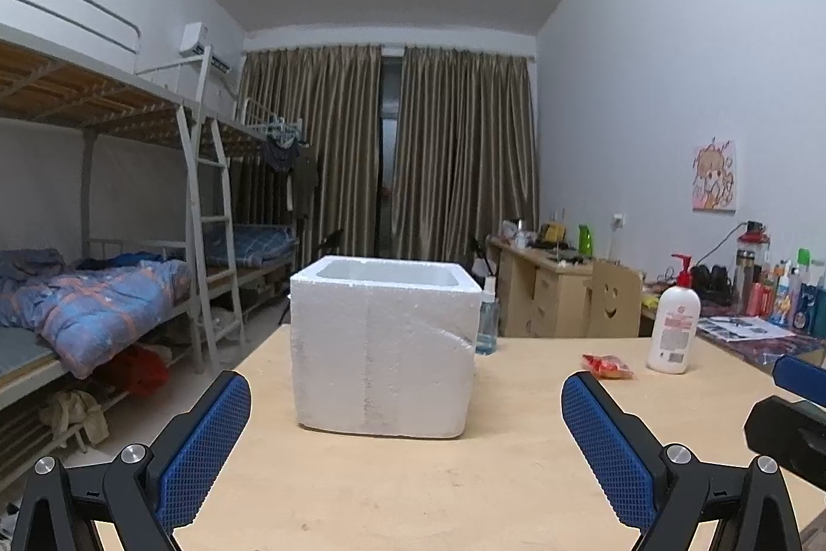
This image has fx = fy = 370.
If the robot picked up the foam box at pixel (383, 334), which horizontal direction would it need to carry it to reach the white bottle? right
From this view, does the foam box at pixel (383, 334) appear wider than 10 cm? Yes.
